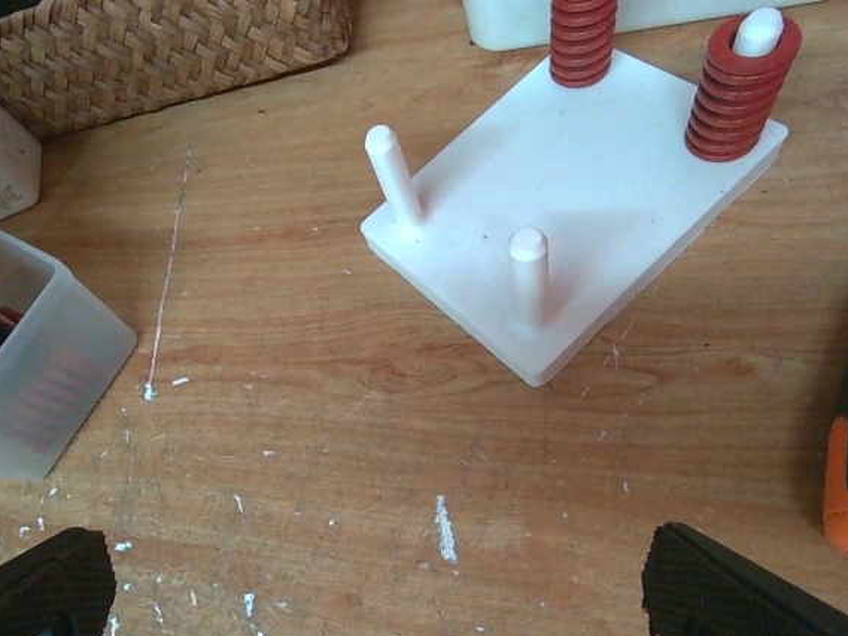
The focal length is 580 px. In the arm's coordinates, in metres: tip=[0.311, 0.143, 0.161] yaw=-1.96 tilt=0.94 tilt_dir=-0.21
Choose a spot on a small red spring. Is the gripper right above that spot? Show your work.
Small red spring: at (739, 88)
Where the gripper would land: (479, 600)
Offset right in the image ≈ 0.121 m
Offset up in the image ≈ 0.175 m
Image right, in the arm's axes = (cos(yaw), sin(yaw)) = (cos(-1.96), sin(-1.96)) = (-0.379, -0.925)
Image up, in the arm's axes = (-sin(yaw), cos(yaw)) = (0.925, -0.379)
Move = offset right × image right + offset up × image up = 0.121 × (-0.379, -0.925) + 0.175 × (0.925, -0.379) = (0.116, -0.178) m
Target = tip + move = (0.311, 0.143) + (0.116, -0.178) = (0.427, -0.035) m
Length of the move = √(0.116² + (-0.178)²) = 0.212 m
Lined up (within 0.02 m)? 0.212 ≥ 0.02, so no
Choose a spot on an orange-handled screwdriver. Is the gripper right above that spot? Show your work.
Orange-handled screwdriver: at (839, 480)
Where the gripper would land: (479, 600)
Offset right in the image ≈ 0.121 m
Offset up in the image ≈ 0.031 m
Image right, in the arm's axes = (cos(yaw), sin(yaw)) = (cos(-1.96), sin(-1.96)) = (-0.379, -0.925)
Image up, in the arm's axes = (-sin(yaw), cos(yaw)) = (0.925, -0.379)
Move = offset right × image right + offset up × image up = 0.121 × (-0.379, -0.925) + 0.031 × (0.925, -0.379) = (-0.017, -0.124) m
Target = tip + move = (0.311, 0.143) + (-0.017, -0.124) = (0.294, 0.019) m
Length of the move = √((-0.017)² + (-0.124)²) = 0.125 m
Lined up (within 0.02 m)? 0.125 ≥ 0.02, so no
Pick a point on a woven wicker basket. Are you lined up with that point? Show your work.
Woven wicker basket: at (67, 66)
Where the gripper would land: (479, 600)
Offset right in the image ≈ -0.223 m
Offset up in the image ≈ 0.307 m
Image right, in the arm's axes = (cos(yaw), sin(yaw)) = (cos(-1.96), sin(-1.96)) = (-0.379, -0.925)
Image up, in the arm's axes = (-sin(yaw), cos(yaw)) = (0.925, -0.379)
Move = offset right × image right + offset up × image up = -0.223 × (-0.379, -0.925) + 0.307 × (0.925, -0.379) = (0.368, 0.090) m
Target = tip + move = (0.311, 0.143) + (0.368, 0.090) = (0.679, 0.233) m
Length of the move = √(0.368² + 0.090²) = 0.379 m
Lined up (within 0.02 m)? 0.379 ≥ 0.02, so no
